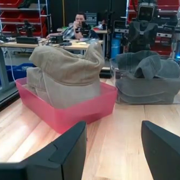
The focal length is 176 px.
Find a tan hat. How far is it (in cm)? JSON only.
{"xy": [66, 73], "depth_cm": 41.5}
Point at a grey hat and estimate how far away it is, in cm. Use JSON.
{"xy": [149, 65], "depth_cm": 47.6}
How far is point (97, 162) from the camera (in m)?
0.314
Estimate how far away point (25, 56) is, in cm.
415.1
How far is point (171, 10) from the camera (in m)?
3.472
